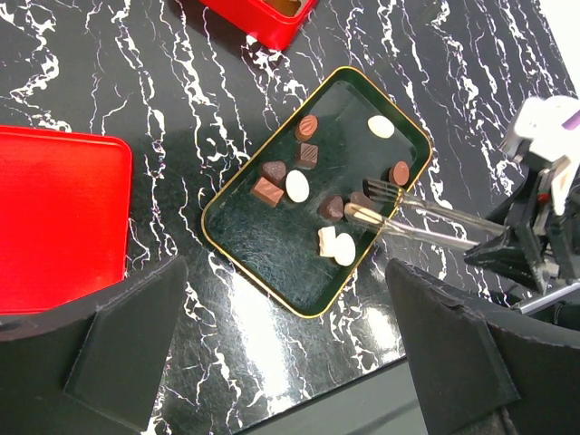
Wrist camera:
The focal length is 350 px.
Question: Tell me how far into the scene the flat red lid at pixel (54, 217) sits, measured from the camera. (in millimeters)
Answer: 361 mm

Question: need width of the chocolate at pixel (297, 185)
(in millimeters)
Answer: 29 mm

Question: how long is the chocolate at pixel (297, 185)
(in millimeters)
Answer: 42 mm

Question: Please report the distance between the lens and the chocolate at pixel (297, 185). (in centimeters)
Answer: 43.2 cm

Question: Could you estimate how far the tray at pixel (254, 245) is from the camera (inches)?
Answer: 16.4 in

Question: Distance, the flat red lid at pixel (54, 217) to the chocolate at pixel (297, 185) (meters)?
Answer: 0.265 m

